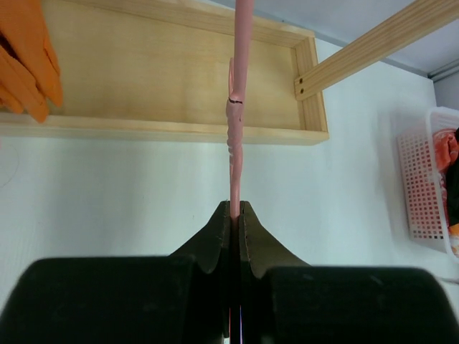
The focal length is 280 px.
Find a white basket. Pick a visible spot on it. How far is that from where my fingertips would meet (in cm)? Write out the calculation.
Where the fingertips would meet: pixel (234, 208), depth ≈ 14.9 cm
White basket: pixel (414, 142), depth ≈ 65.4 cm
Forward = object depth - fingertip depth = 65.4 - 14.9 = 50.5 cm
Right of the fingertips ≈ 42.8 cm
Down from the fingertips ≈ -8.9 cm
Total distance = √(forward² + right² + down²) = √(50.5² + 42.8² + (-8.9)²) = 66.8 cm
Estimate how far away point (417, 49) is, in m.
0.761
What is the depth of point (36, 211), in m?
0.373
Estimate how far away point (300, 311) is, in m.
0.030
